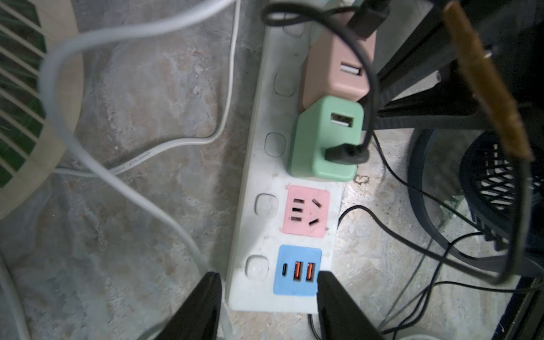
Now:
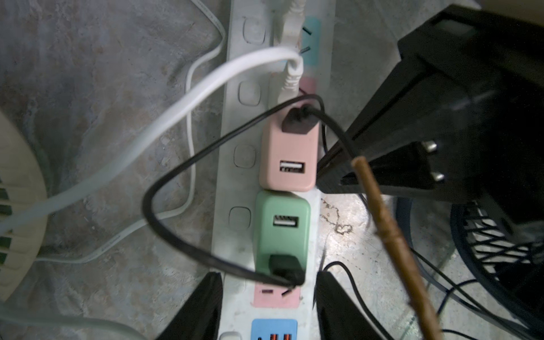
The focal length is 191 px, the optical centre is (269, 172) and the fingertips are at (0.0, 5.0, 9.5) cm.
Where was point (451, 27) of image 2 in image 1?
out of view
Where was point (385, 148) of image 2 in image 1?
[435, 64]
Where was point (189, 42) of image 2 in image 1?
out of view
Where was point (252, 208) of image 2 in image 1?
[287, 135]
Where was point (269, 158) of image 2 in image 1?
[331, 59]
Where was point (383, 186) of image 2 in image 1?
[418, 116]
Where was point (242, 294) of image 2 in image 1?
[272, 219]
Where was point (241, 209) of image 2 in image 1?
[277, 135]
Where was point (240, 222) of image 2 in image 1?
[275, 148]
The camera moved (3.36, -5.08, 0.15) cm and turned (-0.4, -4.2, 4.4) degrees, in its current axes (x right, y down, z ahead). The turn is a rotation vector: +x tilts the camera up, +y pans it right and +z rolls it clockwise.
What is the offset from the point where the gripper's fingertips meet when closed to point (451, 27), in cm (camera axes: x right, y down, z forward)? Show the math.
In image 1: out of view, so can't triangulate
Depth by eye ≈ 8.5 cm
Right of the camera ≈ 8.2 cm
Down from the camera ≈ -6.0 cm
From the fingertips = (right, down, depth) − fingertips = (8.2, -6.0, 8.5) − (0.0, 5.0, 9.5) = (8.2, -11.0, -1.0) cm
Between the fingers? no
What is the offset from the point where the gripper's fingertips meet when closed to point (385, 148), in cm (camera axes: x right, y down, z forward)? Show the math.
In image 1: (435, 64)
Lens distortion: small
Corrected for the turn = (435, 64) rotated by (0.4, 4.2, -4.4) degrees = (452, 41)
Disparity in y = 41 − 148 = -107 px
Pixels from centre = 41 − 172 = -131 px
Depth = (focal length × move down − pixels from centre × move ahead) ÷ disparity = (191 × (-5.08) − (-131) × 0.15) ÷ (-107) = (-970.28 − (-19.65)) ÷ (-107) = -950.63 ÷ (-107) = 8.9 cm
Right of the camera = (x − centre x) × depth ÷ focal length = (385 − 269) × 8.9 ÷ 191 = 5.4 cm
Down from the camera = (y − centre y) × depth ÷ focal length = (148 − 172) × 8.9 ÷ 191 = -1.1 cm
From the fingertips = (right, down, depth) − fingertips = (5.4, -1.1, 8.9) − (0.0, 5.0, 9.5) = (5.4, -6.1, -0.6) cm
Between the fingers? no
